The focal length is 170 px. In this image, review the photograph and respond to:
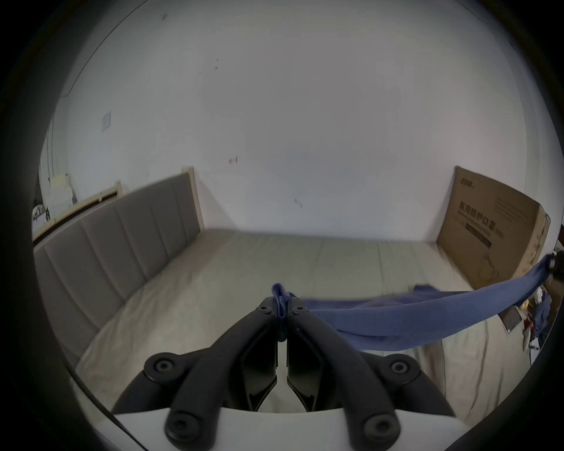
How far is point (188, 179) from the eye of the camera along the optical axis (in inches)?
31.09

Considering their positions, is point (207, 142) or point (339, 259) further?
point (207, 142)

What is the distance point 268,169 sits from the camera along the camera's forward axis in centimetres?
76.6

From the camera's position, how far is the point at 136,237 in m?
0.477

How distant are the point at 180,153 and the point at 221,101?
0.374 m

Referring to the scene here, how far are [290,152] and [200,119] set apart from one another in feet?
1.688

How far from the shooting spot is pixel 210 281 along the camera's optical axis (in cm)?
55.0

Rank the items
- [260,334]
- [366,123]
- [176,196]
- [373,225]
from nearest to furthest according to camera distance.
[260,334] < [366,123] < [176,196] < [373,225]

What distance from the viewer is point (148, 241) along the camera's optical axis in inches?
21.24

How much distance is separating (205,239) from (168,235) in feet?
0.688

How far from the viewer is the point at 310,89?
56.9 centimetres

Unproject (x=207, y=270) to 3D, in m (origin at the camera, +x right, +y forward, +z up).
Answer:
(-0.295, 0.604, -0.177)

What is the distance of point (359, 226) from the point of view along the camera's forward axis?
2.674ft

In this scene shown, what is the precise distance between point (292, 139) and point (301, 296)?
2.104ft

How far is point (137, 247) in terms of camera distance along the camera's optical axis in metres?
0.484

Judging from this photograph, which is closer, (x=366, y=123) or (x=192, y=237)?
(x=366, y=123)

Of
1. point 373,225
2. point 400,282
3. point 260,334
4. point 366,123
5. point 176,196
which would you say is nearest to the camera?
point 260,334

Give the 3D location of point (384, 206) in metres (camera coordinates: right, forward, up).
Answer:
(0.517, 0.745, 0.100)

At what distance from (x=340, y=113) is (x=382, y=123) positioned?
0.201 m

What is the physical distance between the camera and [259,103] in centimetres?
62.7

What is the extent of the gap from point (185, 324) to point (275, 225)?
64.0 cm

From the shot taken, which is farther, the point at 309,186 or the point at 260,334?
the point at 309,186

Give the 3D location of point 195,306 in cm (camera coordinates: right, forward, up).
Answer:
(-27.2, 44.1, -25.2)
